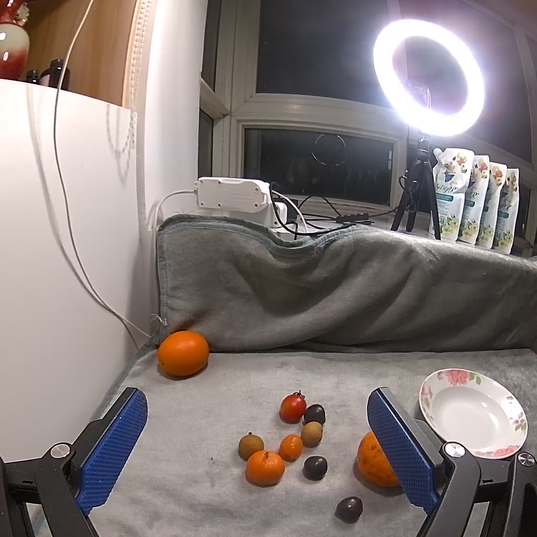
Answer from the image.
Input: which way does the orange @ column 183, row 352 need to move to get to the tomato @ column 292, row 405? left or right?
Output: right
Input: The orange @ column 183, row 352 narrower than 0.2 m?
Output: yes
